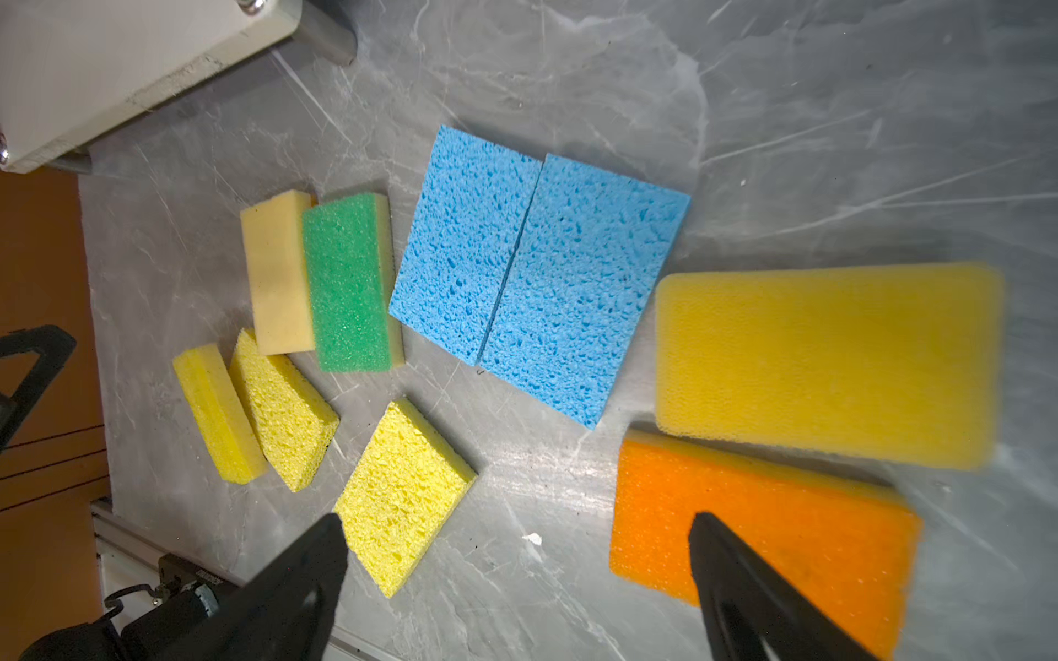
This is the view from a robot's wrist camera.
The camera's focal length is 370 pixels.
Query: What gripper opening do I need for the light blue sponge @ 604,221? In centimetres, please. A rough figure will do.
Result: That'd be about 7 centimetres.
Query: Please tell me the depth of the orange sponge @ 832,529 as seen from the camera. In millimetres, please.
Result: Roughly 155 millimetres.
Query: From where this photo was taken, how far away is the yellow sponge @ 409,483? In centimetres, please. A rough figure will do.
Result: Somewhere near 26 centimetres.
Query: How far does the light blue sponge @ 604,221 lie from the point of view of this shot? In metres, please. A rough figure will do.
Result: Approximately 0.19 metres.
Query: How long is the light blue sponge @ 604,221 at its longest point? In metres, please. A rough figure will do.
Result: close to 0.12 metres
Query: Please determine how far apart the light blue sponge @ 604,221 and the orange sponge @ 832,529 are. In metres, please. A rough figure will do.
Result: Roughly 0.16 metres.
